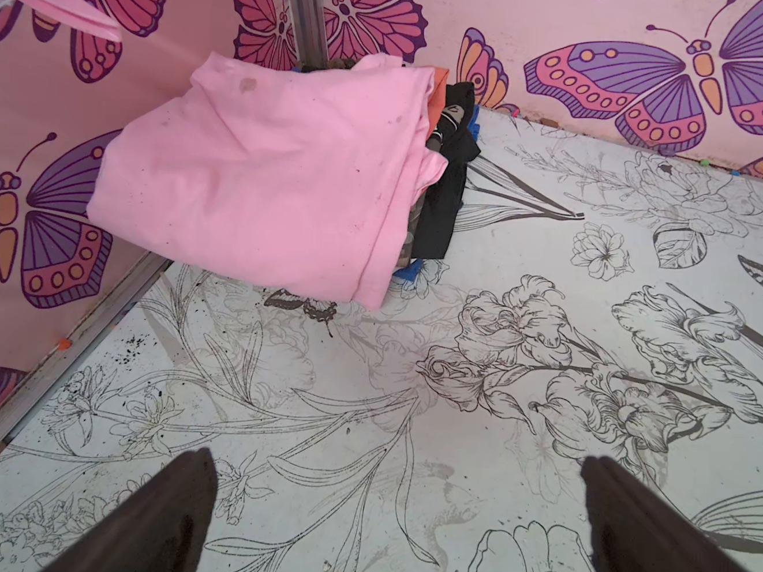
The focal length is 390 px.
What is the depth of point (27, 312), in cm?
31.6
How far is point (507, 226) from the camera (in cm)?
37.9
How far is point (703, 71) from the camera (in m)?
0.40
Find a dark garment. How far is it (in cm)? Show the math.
Pixel: (459, 148)
Edges: (434, 259), (467, 83)
Span in pixels = sqrt((467 - 434)^2 + (259 - 83)^2) = 179 px
Physical span: about 17.7 cm
Distance from the camera = focal length * physical span / span in pixels = 390 * 17.7 / 179 = 38.6 cm
